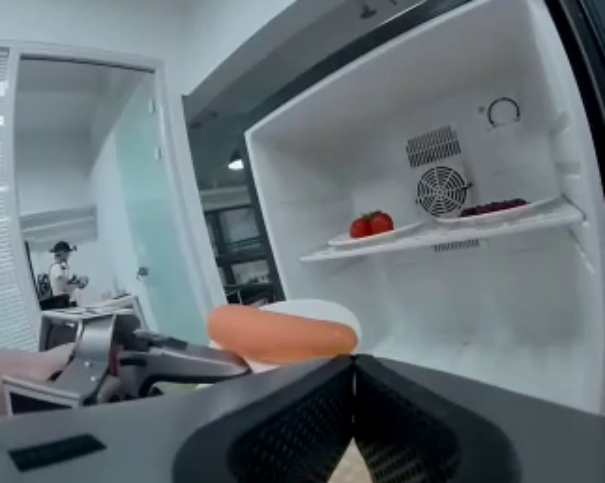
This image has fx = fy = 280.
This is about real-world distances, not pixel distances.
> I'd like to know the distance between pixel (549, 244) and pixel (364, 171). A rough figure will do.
32 centimeters
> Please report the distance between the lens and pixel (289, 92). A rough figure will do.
30 centimeters
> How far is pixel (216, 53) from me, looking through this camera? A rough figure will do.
150 centimeters
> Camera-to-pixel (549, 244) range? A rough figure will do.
30 centimeters
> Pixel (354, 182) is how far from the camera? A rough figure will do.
50 centimeters
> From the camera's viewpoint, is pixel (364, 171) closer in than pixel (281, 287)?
no
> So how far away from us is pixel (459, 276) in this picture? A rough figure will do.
41 centimeters
